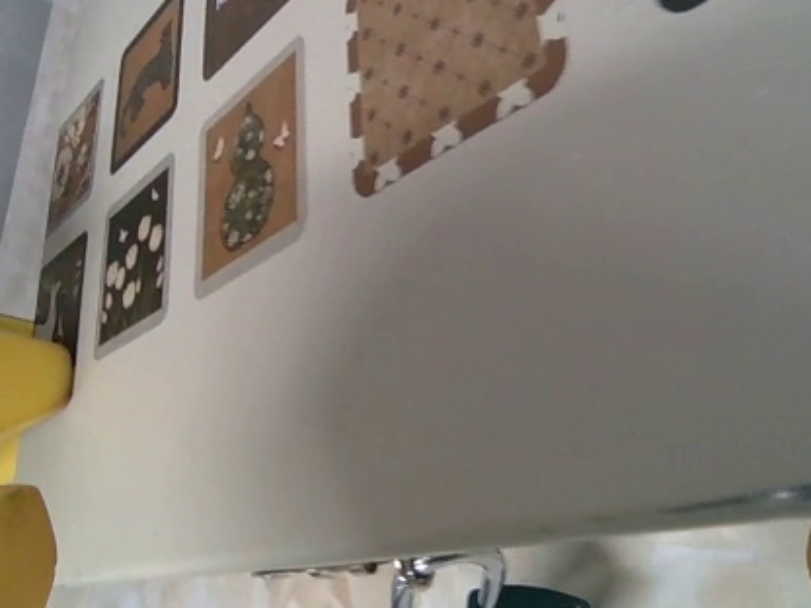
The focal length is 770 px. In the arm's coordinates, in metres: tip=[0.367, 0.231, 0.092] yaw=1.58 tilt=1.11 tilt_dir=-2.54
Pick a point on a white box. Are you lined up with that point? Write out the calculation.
White box: pixel (681, 248)
Where the gripper would land, going straight down: (432, 523)
Gap right in the picture ≈ 0.040 m
Gap up in the picture ≈ 0.023 m
Picture right, in the arm's axes = (cos(yaw), sin(yaw)) = (cos(1.58), sin(1.58)) = (-0.009, 1.000)
Picture up, in the arm's axes = (-sin(yaw), cos(yaw)) = (-1.000, -0.009)
Move = gap right × picture right + gap up × picture up = 0.040 × (-0.009, 1.000) + 0.023 × (-1.000, -0.009) = (-0.023, 0.040) m
New position = tip + move = (0.367, 0.231) + (-0.023, 0.040) = (0.344, 0.271) m
Distance to move = √((-0.023)² + 0.040²) = 0.046 m
Lined up (within 0.02 m)? 0.046 ≥ 0.02, so no
